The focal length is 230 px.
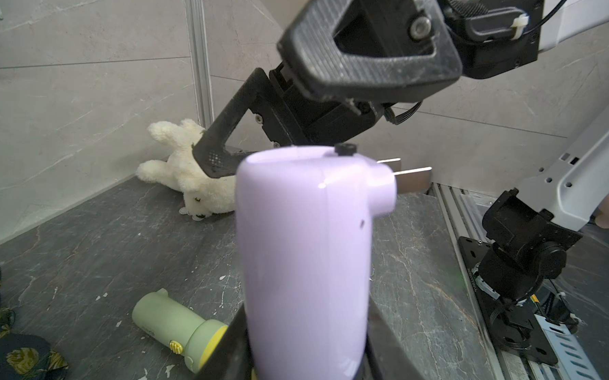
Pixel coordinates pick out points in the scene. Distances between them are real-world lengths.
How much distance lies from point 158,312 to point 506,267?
18.35 inches

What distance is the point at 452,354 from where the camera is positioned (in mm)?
299

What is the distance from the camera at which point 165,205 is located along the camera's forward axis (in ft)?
1.559

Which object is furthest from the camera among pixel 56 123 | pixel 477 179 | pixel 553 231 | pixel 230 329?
pixel 477 179

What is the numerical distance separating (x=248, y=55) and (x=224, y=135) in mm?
621

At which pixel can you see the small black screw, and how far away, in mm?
[346, 149], 67 mm

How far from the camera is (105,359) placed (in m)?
0.264

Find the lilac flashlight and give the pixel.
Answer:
(301, 250)

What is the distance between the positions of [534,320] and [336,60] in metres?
0.471

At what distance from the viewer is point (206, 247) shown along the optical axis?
0.397m

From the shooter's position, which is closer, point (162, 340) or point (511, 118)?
point (162, 340)

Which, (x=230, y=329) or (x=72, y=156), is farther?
(x=72, y=156)

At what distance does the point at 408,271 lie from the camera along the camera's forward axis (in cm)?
39.8

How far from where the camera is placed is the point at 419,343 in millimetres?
306

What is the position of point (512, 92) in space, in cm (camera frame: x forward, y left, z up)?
(51.5, -48.7, 21.5)

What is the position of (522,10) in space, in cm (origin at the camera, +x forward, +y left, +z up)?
(15.7, -16.0, 12.3)

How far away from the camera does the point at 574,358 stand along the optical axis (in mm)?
305

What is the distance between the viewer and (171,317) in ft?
0.889

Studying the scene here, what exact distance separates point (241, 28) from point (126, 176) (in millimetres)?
470
